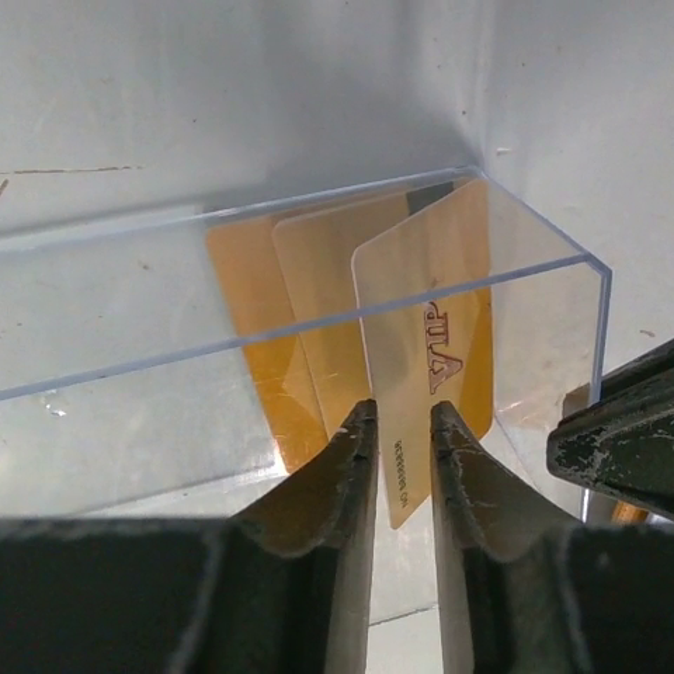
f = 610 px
Quick one: lateral offset from the jaws to the tan-orange credit card at pixel (428, 340) (millimeters)?
right: 6mm
For this image, determine the depth of the tan-orange credit card at pixel (428, 340). Report lengths in millimeters.
164mm
